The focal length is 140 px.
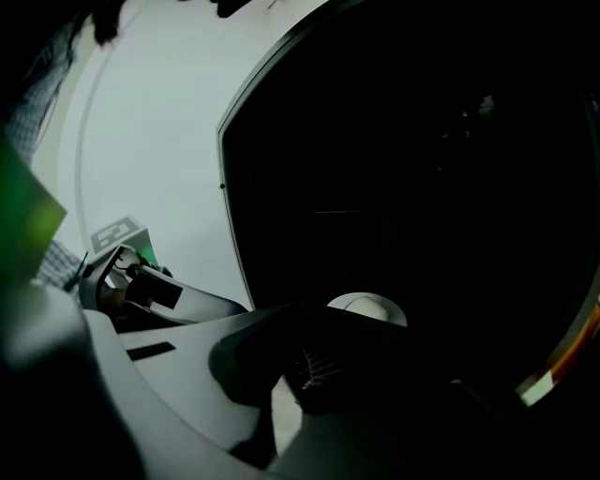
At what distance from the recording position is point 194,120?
326 millimetres

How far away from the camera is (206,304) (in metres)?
0.088

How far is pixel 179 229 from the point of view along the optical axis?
0.361 m

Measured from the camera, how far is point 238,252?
0.220m

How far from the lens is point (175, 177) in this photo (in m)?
0.336

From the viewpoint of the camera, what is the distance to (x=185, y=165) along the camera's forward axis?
0.342 metres

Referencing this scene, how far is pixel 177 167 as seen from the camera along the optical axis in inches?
13.14

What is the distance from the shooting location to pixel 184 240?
0.370m
